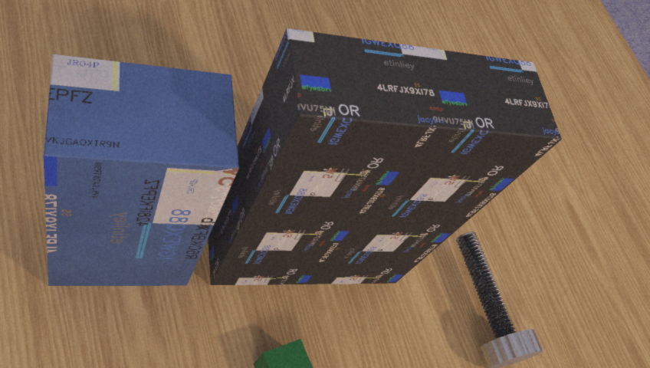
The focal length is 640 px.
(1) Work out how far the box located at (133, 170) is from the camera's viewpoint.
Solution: Roughly 34.3 cm.
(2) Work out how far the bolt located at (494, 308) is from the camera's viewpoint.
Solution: Roughly 55.1 cm.
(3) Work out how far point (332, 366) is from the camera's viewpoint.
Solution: Roughly 50.9 cm.
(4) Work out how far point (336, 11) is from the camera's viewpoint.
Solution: Roughly 71.5 cm.
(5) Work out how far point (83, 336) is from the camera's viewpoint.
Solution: Roughly 45.7 cm.
